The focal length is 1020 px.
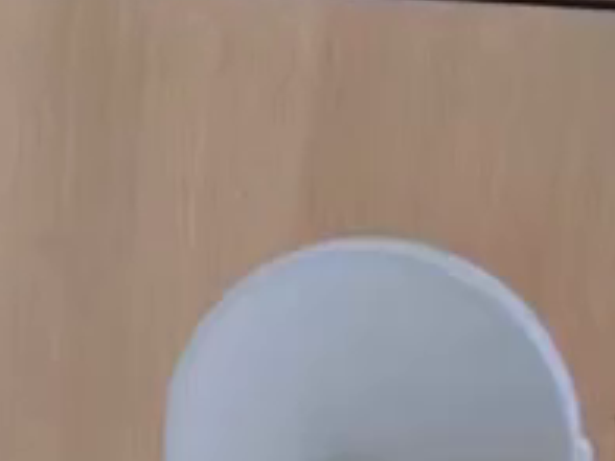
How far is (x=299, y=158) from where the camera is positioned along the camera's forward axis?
177mm

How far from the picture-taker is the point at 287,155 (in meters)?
0.178

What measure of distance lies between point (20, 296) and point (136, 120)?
0.039 m

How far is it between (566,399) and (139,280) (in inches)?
3.86

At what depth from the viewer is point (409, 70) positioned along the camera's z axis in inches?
6.85

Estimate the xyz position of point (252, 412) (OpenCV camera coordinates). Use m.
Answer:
(-0.006, 0.019, 0.107)

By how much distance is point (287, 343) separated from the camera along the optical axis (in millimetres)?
106

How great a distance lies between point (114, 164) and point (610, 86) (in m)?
0.085

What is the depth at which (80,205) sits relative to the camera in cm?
18.5

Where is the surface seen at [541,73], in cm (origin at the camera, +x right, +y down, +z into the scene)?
(3.7, -2.5, 17.0)

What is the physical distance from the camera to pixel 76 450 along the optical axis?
0.601ft

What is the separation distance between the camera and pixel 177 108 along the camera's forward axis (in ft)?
0.597

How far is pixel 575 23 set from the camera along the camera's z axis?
6.67 inches

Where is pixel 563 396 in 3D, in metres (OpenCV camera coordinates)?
(0.025, 0.017, 0.102)

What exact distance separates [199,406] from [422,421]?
2.4 centimetres

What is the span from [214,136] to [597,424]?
8.1 cm

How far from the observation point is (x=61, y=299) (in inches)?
7.28
